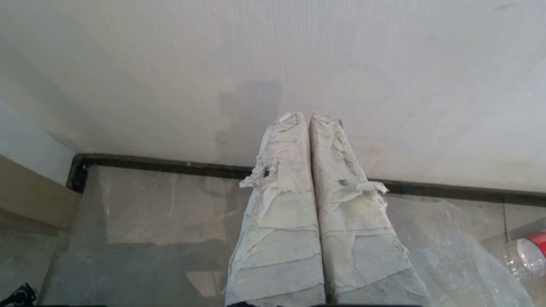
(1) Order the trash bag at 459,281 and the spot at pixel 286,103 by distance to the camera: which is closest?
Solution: the spot at pixel 286,103
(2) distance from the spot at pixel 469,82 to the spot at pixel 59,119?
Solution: 57.9 cm
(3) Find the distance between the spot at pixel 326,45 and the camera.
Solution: 35.3 cm
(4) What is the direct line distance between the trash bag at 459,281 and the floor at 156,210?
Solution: 55.2 cm
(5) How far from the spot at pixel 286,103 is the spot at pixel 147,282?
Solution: 42.8 cm
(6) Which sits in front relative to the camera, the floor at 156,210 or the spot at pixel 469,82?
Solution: the spot at pixel 469,82
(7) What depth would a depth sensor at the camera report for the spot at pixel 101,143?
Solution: 68.7 cm
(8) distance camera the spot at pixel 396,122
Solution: 47.7 cm
